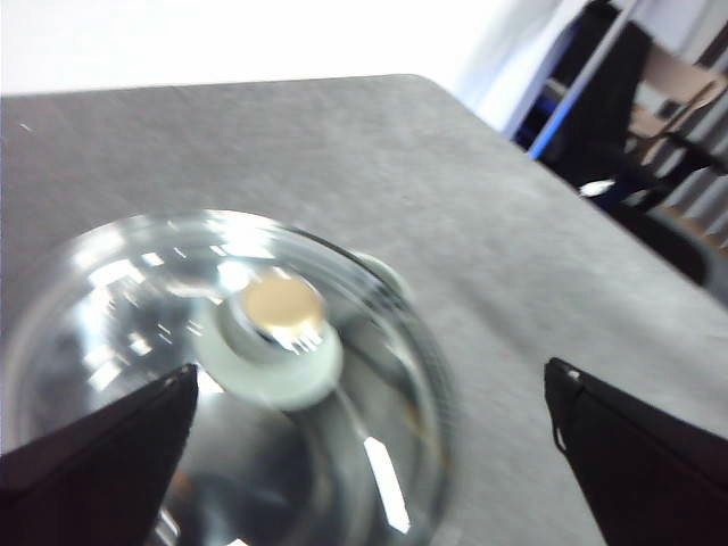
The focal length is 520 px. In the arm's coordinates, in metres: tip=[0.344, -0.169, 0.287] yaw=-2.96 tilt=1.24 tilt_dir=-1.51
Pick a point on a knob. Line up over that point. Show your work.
Knob: at (281, 334)
Spot straight below the gripper: below the picture
Offset right in the picture ≈ -0.017 m
Offset up in the picture ≈ 0.076 m
Picture right, in the arm's axes = (cos(yaw), sin(yaw)) = (cos(-2.96), sin(-2.96)) = (-0.984, -0.181)
Picture up, in the arm's axes = (-sin(yaw), cos(yaw)) = (0.181, -0.984)
Move = offset right × picture right + offset up × picture up = -0.017 × (-0.984, -0.181) + 0.076 × (0.181, -0.984) = (0.030, -0.072) m
New position = tip + move = (0.344, -0.169) + (0.030, -0.072) = (0.374, -0.241) m
Length of the move = √(0.030² + (-0.072)²) = 0.078 m
Lined up before moving (within 0.02 m)? 0.078 ≥ 0.02, so no
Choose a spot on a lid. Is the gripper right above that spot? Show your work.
Lid: at (215, 377)
Spot straight below the gripper: below the picture
Offset right in the picture ≈ -0.040 m
Offset up in the picture ≈ 0.069 m
Picture right, in the arm's axes = (cos(yaw), sin(yaw)) = (cos(-2.96), sin(-2.96)) = (-0.984, -0.181)
Picture up, in the arm's axes = (-sin(yaw), cos(yaw)) = (0.181, -0.984)
Move = offset right × picture right + offset up × picture up = -0.040 × (-0.984, -0.181) + 0.069 × (0.181, -0.984) = (0.052, -0.061) m
New position = tip + move = (0.344, -0.169) + (0.052, -0.061) = (0.396, -0.230) m
Length of the move = √(0.052² + (-0.061)²) = 0.080 m
Lined up (within 0.02 m)? 0.080 ≥ 0.02, so no
